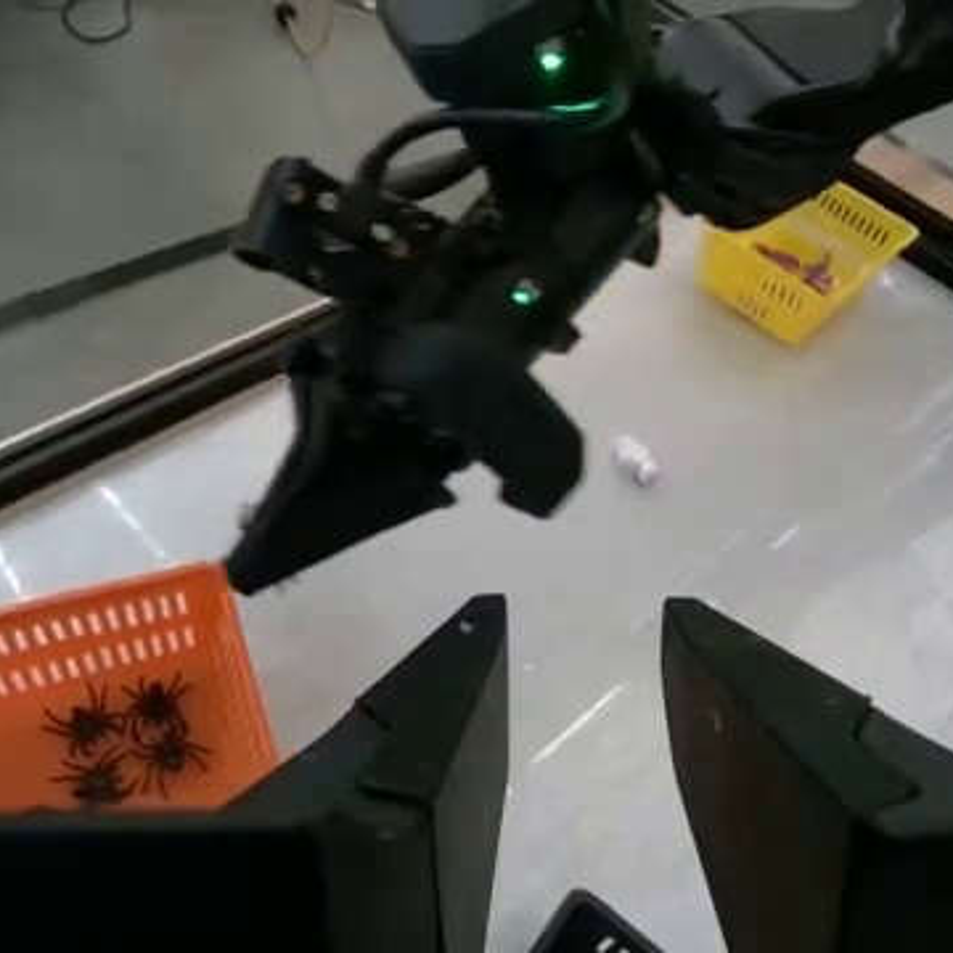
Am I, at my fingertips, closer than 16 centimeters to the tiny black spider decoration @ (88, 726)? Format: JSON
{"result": false}
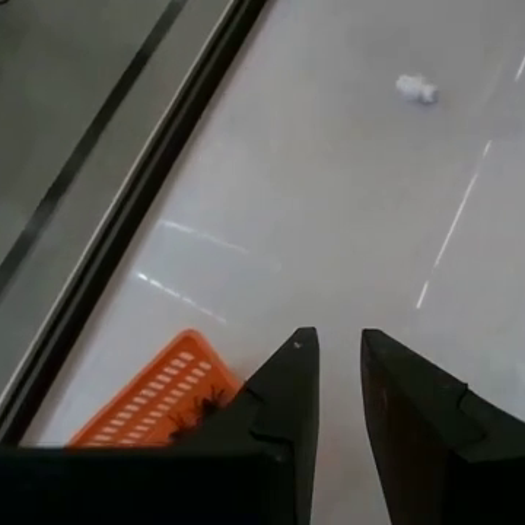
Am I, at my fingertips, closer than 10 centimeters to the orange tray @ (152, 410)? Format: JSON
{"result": false}
